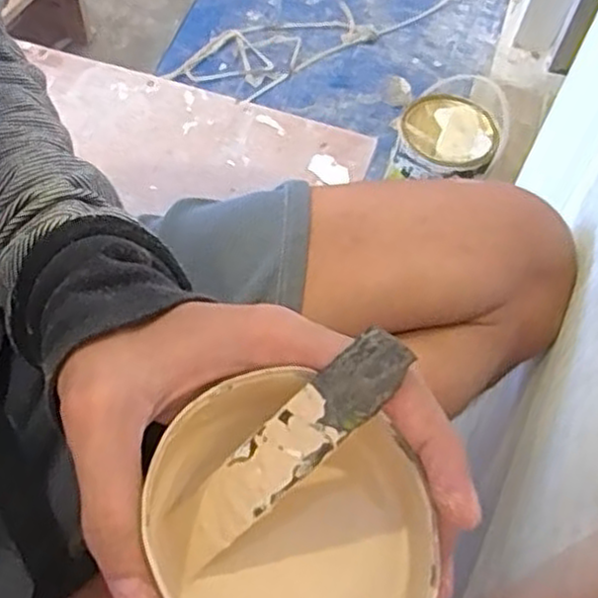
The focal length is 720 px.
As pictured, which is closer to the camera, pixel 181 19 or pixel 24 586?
pixel 24 586

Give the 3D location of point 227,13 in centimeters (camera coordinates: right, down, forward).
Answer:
(-15.9, -64.4, 155.6)

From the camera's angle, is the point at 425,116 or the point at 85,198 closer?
the point at 85,198

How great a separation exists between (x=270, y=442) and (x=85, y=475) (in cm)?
5.8

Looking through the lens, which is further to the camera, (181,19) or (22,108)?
(181,19)

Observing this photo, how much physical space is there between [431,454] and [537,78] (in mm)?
1477

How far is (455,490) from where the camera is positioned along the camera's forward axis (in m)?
0.218

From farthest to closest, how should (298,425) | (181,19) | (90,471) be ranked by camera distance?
(181,19) → (298,425) → (90,471)

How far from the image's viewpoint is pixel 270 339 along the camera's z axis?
241 millimetres

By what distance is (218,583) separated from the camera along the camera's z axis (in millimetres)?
238

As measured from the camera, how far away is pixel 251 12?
1.574m

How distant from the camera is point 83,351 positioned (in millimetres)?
237

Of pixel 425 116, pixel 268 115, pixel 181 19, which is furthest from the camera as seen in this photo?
pixel 181 19

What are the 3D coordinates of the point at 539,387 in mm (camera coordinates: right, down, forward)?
(158, 56, 534)

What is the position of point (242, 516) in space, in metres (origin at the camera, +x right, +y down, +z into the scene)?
(-0.019, 0.065, 0.234)

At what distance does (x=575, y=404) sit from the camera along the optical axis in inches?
17.49

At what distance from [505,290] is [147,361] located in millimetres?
303

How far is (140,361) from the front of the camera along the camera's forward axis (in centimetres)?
23.7

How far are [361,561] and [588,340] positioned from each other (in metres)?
0.257

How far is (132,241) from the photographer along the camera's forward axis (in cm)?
28.8

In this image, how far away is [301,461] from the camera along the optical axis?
9.12 inches

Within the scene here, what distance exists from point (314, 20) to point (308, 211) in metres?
1.213

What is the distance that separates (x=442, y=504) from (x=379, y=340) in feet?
0.156
